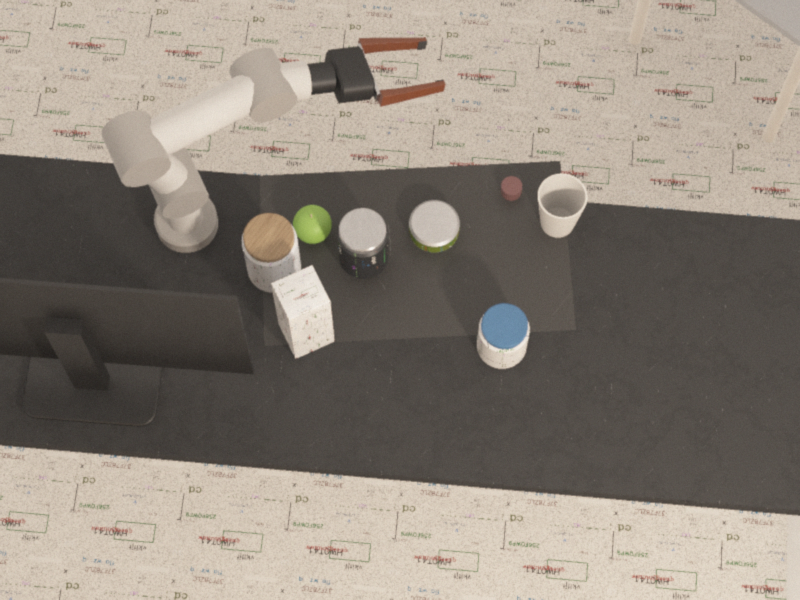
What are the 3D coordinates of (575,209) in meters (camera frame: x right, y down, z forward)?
(0.296, -0.153, 3.059)

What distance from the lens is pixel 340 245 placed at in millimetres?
2962

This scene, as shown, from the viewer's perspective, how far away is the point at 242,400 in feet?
9.77

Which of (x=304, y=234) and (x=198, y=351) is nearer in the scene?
(x=198, y=351)

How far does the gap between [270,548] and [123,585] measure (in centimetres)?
30.9

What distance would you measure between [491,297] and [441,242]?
0.12 m

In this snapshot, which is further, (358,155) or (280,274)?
(358,155)

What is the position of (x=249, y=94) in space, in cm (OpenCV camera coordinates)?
(-23.4, -31.9, 281.7)

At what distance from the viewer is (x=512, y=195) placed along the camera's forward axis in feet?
10.11

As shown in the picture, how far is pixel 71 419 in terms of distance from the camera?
2.96 m

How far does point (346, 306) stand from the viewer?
303.4 centimetres

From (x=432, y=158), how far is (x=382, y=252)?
1118mm

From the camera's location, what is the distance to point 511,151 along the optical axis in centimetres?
406.9

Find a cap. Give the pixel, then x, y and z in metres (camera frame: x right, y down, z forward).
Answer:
(511, 188), at (0.190, -0.190, 3.085)

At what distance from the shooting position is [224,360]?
2.86 metres

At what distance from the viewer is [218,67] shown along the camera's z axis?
163.22 inches

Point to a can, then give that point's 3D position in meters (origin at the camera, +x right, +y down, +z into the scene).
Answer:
(434, 226), at (0.058, -0.123, 3.048)

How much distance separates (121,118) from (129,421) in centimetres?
51.8

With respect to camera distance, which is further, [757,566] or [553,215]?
[757,566]
